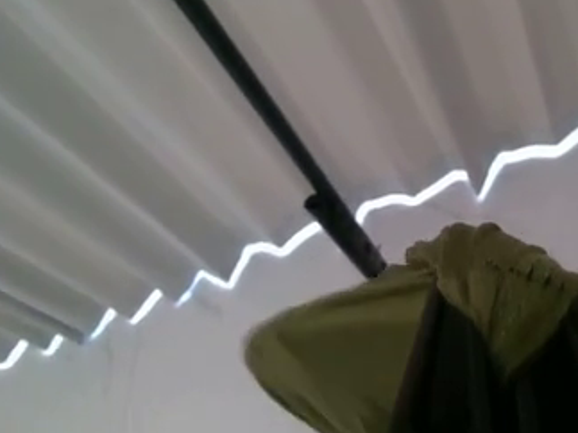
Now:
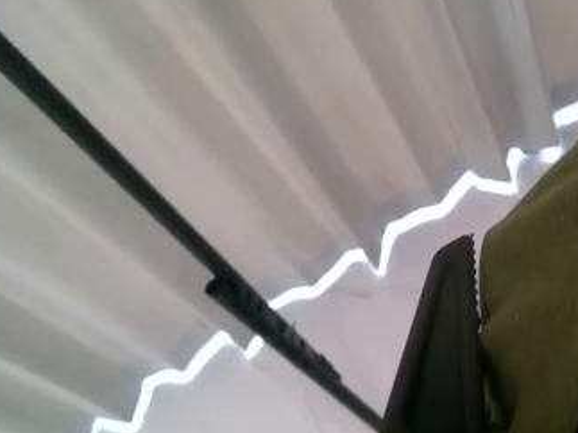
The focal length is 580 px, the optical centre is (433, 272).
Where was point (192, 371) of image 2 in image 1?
[288, 248]
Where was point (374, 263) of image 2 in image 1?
[476, 188]
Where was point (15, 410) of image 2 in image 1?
[136, 245]
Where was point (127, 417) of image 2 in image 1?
[226, 275]
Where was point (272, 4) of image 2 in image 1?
out of view
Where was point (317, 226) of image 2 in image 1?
[431, 140]
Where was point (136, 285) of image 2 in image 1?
[254, 161]
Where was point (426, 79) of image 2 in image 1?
[575, 15]
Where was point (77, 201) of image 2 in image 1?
[216, 73]
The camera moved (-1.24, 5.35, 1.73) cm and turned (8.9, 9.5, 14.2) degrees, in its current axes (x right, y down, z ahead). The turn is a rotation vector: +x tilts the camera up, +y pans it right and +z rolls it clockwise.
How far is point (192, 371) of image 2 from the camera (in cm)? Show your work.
Same point in image 1: (288, 248)
Lens distortion: small
Corrected for the turn = (288, 248) rotated by (-8.9, -9.5, -14.2) degrees = (189, 390)
Disparity in y = 390 - 371 = 19 px
Pixels from centre = 390 - 272 = 118 px
Depth = (focal length * move down - pixels from centre * move ahead) / disparity = (580 * 5.35 - 118 * 1.73) / 19 = (3103 - 204.14) / 19 = 2898.86 / 19 = 152.6 cm
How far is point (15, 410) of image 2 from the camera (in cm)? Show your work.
Same point in image 1: (136, 245)
Lens distortion: too large to triangulate
Depth by eye: about 137.6 cm
